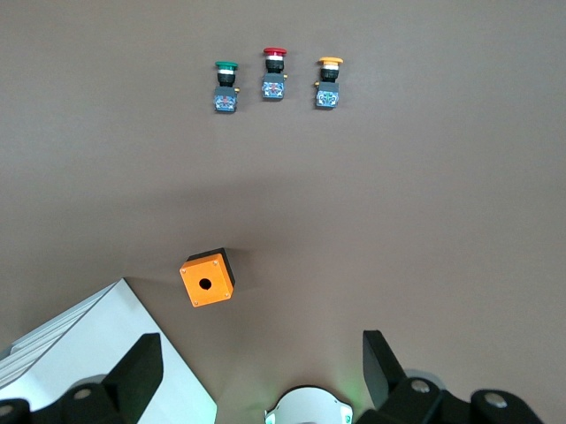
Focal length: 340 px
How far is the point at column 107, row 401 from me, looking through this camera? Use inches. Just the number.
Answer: 4.0
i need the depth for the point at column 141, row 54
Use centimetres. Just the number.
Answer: 57.0
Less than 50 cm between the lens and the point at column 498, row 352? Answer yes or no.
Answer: No
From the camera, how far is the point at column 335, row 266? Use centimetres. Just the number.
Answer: 66.4
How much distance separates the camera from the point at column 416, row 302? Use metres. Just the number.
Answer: 0.683
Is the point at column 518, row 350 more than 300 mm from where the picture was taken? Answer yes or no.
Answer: Yes
